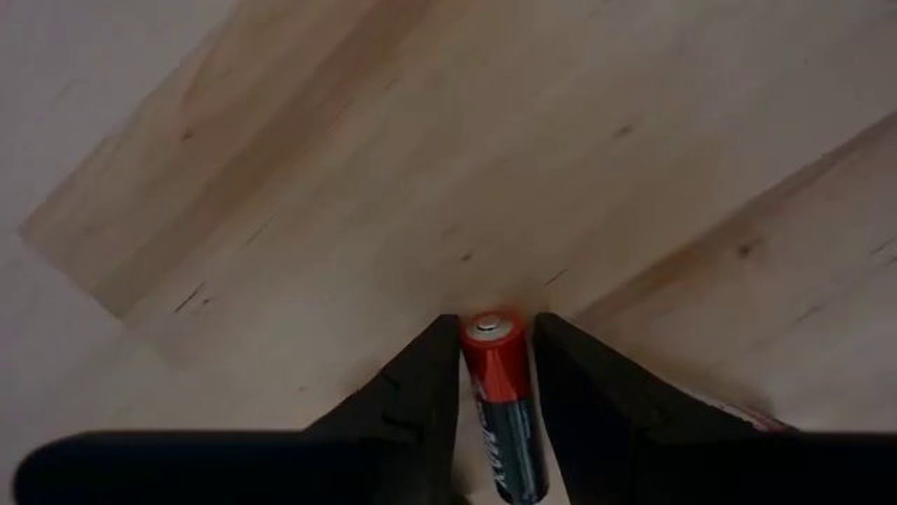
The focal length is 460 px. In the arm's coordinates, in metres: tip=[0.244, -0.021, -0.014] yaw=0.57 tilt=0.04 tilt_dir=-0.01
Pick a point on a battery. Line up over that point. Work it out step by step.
Battery: pixel (502, 407)
Going straight down, the gripper lands at: (493, 335)
Gap right in the picture ≈ 0.000 m
Gap up in the picture ≈ -0.009 m
Picture right, in the arm's axes = (cos(yaw), sin(yaw)) = (cos(0.57), sin(0.57)) = (0.842, 0.540)
Picture up, in the arm's axes = (-sin(yaw), cos(yaw)) = (-0.540, 0.842)
Move = gap right * picture right + gap up * picture up = 0.000 * (0.842, 0.540) + (-0.009) * (-0.540, 0.842) = (0.005, -0.008) m
New position = tip + move = (0.244, -0.021) + (0.005, -0.008) = (0.249, -0.029) m
Distance to move = sqrt(0.005^2 + (-0.008)^2) = 0.009 m
Already lined up (within 0.02 m)? 0.009 < 0.02, so yes
